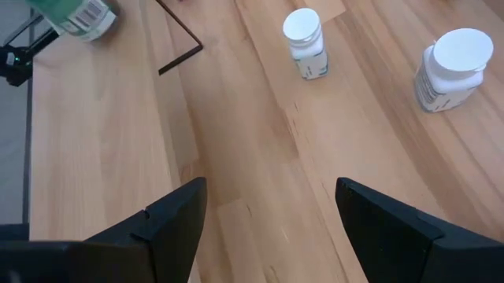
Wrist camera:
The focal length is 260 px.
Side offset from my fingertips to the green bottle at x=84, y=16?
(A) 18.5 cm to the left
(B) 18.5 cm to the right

(A)

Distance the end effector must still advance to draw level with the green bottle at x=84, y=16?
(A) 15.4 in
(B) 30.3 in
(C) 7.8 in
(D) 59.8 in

(C)

